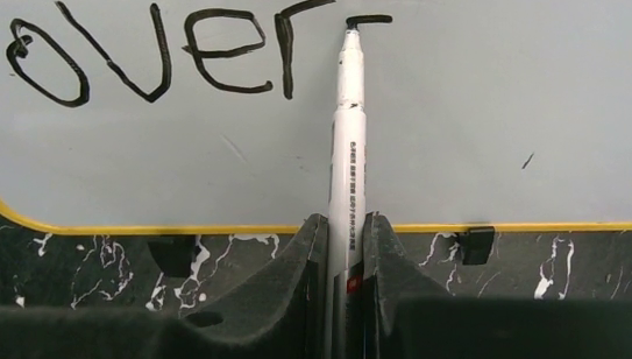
From where the camera is, is the point at (x=234, y=133) the more distant one compared to the marker at (x=348, y=138)? Write 1 for yes and 0 for no.
=> 1
Please determine whether the point at (x=567, y=159) is closer to the camera than the point at (x=42, y=294). Write 1 for yes and 0 for no.
=> 1
depth of the point at (x=454, y=208) relative to the point at (x=349, y=9), how much more
(Unit: m)
=> 0.083 m
What's the camera depth reading for the point at (x=43, y=23)? (Unit: m)
=> 0.169 m
What depth does the camera see the point at (x=461, y=11) at? (Unit: m)
=> 0.154 m
